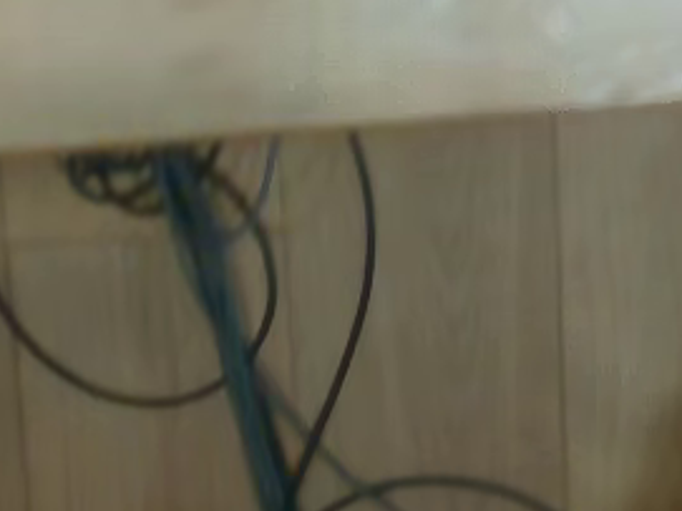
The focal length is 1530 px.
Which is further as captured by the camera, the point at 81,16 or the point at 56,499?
the point at 56,499

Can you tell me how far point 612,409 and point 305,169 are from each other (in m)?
0.175

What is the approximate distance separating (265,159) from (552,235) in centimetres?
13.0

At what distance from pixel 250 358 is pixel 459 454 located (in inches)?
4.07

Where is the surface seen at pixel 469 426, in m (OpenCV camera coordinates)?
(0.058, 0.077, 0.687)

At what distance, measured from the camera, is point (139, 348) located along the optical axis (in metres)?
0.688

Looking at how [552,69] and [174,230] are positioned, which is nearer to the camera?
[552,69]

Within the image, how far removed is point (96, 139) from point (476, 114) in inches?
3.24

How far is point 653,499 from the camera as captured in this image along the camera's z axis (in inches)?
27.16

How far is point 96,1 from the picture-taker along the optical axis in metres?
0.328

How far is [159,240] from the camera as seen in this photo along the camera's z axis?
0.671 metres

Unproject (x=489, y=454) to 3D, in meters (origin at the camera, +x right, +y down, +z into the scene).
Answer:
(0.067, 0.090, 0.690)

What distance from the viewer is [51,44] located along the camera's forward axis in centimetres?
33.0

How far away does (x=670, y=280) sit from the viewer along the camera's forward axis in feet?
2.200

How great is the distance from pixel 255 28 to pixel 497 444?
393mm

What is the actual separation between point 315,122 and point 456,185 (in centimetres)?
33.4

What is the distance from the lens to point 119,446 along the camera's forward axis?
0.697 meters

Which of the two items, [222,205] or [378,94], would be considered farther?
[222,205]

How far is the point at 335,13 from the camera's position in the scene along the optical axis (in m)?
0.329

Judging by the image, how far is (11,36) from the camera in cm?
32.9

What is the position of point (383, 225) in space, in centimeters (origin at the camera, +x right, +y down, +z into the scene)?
(1.9, -1.3, 66.8)
